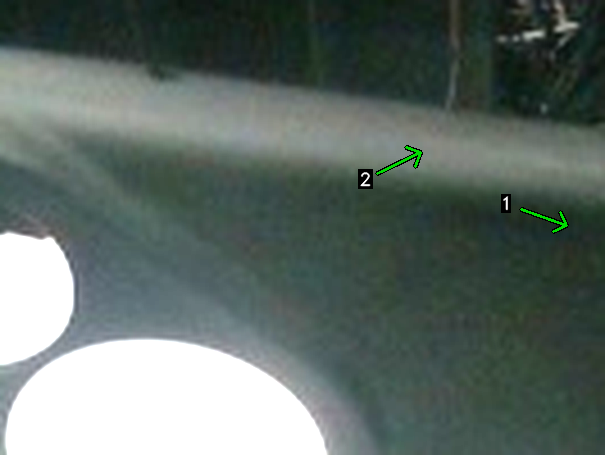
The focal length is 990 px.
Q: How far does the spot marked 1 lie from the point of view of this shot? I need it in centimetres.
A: 8 centimetres.
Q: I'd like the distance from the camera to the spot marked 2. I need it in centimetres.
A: 8 centimetres.
